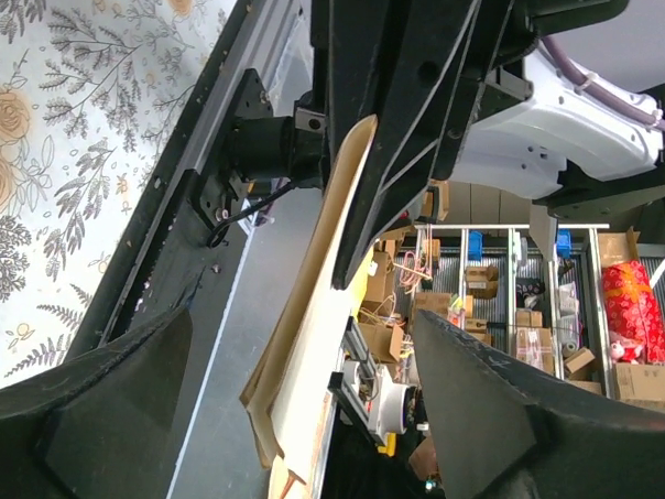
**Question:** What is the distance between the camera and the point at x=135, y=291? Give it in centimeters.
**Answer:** I'd estimate 36.8 centimeters.

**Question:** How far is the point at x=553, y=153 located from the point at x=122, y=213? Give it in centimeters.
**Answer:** Somewhere around 38.2 centimeters.

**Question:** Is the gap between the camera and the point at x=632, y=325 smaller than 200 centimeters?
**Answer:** no

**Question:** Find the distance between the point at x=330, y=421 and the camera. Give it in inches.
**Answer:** Estimated at 33.1 inches.

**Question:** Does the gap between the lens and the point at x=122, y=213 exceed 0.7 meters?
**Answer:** no

